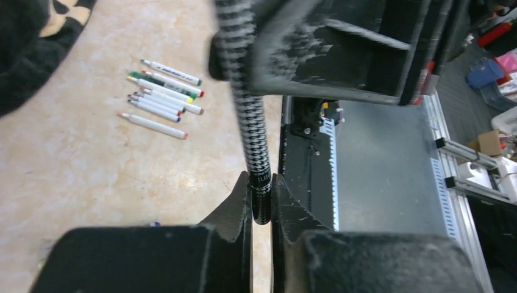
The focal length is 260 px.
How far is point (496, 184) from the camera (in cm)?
81.9
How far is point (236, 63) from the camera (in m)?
0.069
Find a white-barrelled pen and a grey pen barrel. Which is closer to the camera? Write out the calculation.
White-barrelled pen: pixel (135, 119), depth ~ 42.0 cm
Grey pen barrel: pixel (236, 18), depth ~ 6.3 cm
Compare the depths: 6.3 < 42.0
Answer: grey pen barrel
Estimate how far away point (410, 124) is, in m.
0.770
